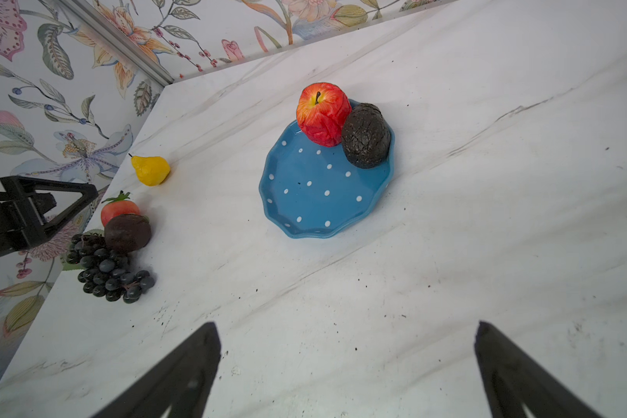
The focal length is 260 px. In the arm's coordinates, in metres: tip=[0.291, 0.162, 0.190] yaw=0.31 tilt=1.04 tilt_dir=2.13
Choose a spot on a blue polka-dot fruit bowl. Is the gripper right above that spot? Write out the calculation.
Blue polka-dot fruit bowl: at (316, 196)
Going straight down, the gripper lands at: (423, 352)
Offset right in the image ≈ -0.114 m
Offset up in the image ≈ 0.166 m
Image right, in the arm's axes = (cos(yaw), sin(yaw)) = (cos(0.31), sin(0.31)) = (0.952, 0.305)
Image up, in the arm's axes = (-sin(yaw), cos(yaw)) = (-0.305, 0.952)
Move = offset right * image right + offset up * image up = -0.114 * (0.952, 0.305) + 0.166 * (-0.305, 0.952) = (-0.159, 0.123) m
New position = tip + move = (0.291, 0.162) + (-0.159, 0.123) = (0.132, 0.285) m
Length of the move = sqrt((-0.159)^2 + 0.123^2) = 0.201 m
Lined up (within 0.02 m)? 0.201 >= 0.02, so no
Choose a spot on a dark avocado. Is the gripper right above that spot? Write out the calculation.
Dark avocado: at (365, 135)
Going straight down, the gripper lands at: (423, 352)
Offset right in the image ≈ -0.026 m
Offset up in the image ≈ 0.193 m
Image right, in the arm's axes = (cos(yaw), sin(yaw)) = (cos(0.31), sin(0.31)) = (0.952, 0.305)
Image up, in the arm's axes = (-sin(yaw), cos(yaw)) = (-0.305, 0.952)
Move = offset right * image right + offset up * image up = -0.026 * (0.952, 0.305) + 0.193 * (-0.305, 0.952) = (-0.084, 0.176) m
New position = tip + move = (0.291, 0.162) + (-0.084, 0.176) = (0.207, 0.338) m
Length of the move = sqrt((-0.084)^2 + 0.176^2) = 0.195 m
Lined up (within 0.02 m)? 0.195 >= 0.02, so no
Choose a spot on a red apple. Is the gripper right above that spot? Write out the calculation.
Red apple: at (323, 114)
Going straight down, the gripper lands at: (423, 352)
Offset right in the image ≈ -0.076 m
Offset up in the image ≈ 0.233 m
Image right, in the arm's axes = (cos(yaw), sin(yaw)) = (cos(0.31), sin(0.31)) = (0.952, 0.305)
Image up, in the arm's axes = (-sin(yaw), cos(yaw)) = (-0.305, 0.952)
Move = offset right * image right + offset up * image up = -0.076 * (0.952, 0.305) + 0.233 * (-0.305, 0.952) = (-0.143, 0.199) m
New position = tip + move = (0.291, 0.162) + (-0.143, 0.199) = (0.148, 0.361) m
Length of the move = sqrt((-0.143)^2 + 0.199^2) = 0.245 m
Lined up (within 0.02 m)? 0.245 >= 0.02, so no
